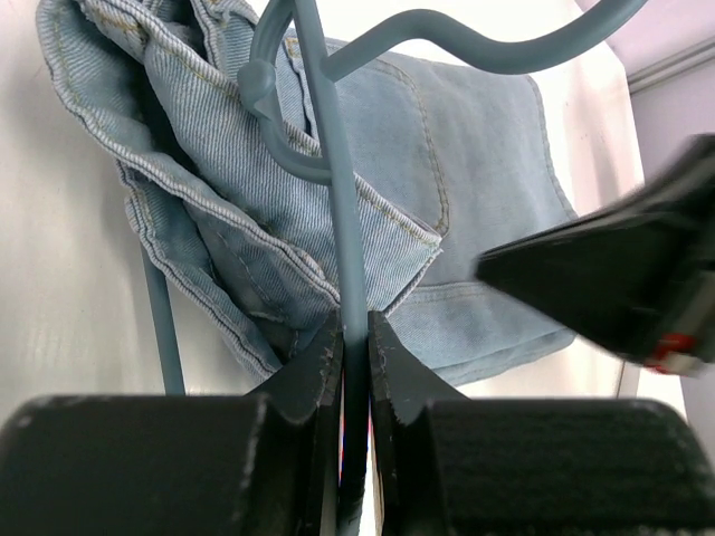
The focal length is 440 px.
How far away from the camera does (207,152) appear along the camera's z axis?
0.487ft

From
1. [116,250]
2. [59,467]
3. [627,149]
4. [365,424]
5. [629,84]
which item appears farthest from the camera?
[629,84]

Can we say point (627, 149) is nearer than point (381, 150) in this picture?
No

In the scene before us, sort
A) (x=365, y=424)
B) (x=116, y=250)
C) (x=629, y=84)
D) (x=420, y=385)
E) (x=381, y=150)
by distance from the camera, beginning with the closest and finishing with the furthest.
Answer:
1. (x=420, y=385)
2. (x=365, y=424)
3. (x=116, y=250)
4. (x=381, y=150)
5. (x=629, y=84)

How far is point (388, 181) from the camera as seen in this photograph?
0.265 metres

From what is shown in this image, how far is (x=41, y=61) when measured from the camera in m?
0.171

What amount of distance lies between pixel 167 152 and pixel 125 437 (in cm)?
15.3

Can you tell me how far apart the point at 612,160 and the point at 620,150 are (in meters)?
0.057

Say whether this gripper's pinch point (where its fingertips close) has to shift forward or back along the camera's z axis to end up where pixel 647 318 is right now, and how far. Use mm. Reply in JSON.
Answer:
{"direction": "forward", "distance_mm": 24}

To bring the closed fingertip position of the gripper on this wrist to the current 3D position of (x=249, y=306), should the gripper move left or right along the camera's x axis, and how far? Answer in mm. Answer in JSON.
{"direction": "left", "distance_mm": 44}

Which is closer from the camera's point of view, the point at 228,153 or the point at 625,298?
the point at 228,153

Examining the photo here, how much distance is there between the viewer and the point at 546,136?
17.71 inches

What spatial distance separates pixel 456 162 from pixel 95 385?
264 mm

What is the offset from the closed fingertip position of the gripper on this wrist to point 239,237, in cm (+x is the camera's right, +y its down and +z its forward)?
(-4.4, -2.8, 1.4)

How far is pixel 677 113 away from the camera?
773 millimetres

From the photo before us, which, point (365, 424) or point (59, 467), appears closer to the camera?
point (59, 467)

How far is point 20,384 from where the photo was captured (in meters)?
0.146

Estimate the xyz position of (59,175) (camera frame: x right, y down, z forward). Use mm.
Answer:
(-117, -35, 167)

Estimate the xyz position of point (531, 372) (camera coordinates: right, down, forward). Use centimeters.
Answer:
(14.5, 9.1, 36.7)

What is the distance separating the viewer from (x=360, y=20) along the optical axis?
0.309 meters

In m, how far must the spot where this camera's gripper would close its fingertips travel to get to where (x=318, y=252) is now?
0.031

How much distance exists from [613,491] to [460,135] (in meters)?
0.330

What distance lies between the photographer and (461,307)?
0.286 meters

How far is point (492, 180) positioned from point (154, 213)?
267 millimetres

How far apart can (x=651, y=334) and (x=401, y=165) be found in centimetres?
16.6

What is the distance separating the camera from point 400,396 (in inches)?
3.09

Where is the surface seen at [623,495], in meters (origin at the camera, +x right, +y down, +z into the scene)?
(0.018, 0.016, 0.029)
